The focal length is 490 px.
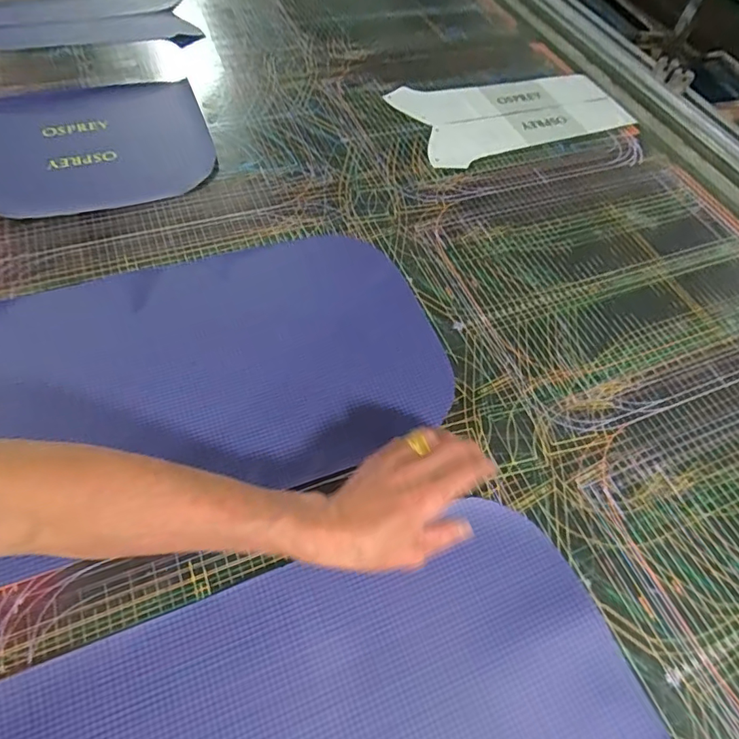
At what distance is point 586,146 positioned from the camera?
0.77m

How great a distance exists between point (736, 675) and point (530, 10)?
111.1 centimetres

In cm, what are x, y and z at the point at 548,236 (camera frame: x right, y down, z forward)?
(24.2, -18.0, 67.0)

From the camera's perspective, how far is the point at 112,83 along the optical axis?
0.81m

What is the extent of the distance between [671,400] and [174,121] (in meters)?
0.78

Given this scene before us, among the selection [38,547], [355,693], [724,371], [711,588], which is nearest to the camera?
[38,547]

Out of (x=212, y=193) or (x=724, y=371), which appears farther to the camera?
(x=212, y=193)

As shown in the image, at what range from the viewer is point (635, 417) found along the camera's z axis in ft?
1.76

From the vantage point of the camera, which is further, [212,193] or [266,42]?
[266,42]

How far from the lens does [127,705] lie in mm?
383

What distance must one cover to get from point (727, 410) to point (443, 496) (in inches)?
15.19

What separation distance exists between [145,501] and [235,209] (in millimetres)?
447

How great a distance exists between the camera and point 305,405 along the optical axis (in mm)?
524

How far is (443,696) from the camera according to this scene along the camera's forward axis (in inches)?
15.62

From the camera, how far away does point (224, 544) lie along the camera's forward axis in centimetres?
33.9

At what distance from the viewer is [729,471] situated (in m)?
0.51

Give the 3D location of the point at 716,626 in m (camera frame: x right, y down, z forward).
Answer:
(0.302, 0.223, 0.430)

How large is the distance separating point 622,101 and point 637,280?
44.0 centimetres

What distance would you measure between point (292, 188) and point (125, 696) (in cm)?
58.9

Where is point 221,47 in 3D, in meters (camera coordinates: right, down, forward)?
(-0.250, -0.544, 0.836)

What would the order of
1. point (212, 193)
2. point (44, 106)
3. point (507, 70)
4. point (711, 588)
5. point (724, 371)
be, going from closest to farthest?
point (711, 588) < point (724, 371) < point (212, 193) < point (44, 106) < point (507, 70)

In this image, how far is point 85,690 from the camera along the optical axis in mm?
379
